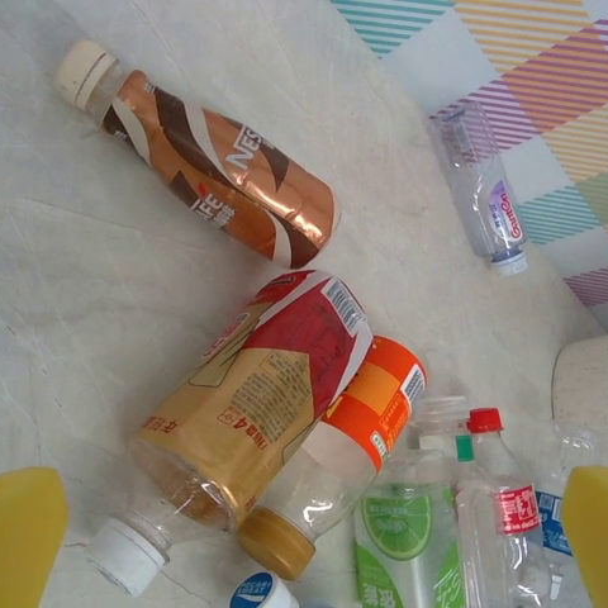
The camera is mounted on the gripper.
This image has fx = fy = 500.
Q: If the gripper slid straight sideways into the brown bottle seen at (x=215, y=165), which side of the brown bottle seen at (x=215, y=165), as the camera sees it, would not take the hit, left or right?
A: left
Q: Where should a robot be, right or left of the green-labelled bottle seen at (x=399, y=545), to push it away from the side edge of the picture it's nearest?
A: right
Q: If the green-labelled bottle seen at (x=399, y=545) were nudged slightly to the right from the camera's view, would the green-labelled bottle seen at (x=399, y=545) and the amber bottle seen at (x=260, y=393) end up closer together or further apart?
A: further apart
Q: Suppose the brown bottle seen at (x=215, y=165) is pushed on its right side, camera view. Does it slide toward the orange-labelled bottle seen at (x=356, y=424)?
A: no
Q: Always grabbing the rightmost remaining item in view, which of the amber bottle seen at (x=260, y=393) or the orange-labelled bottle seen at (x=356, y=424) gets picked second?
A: the amber bottle
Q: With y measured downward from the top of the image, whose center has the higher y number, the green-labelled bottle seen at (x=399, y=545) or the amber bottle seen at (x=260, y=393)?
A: the green-labelled bottle
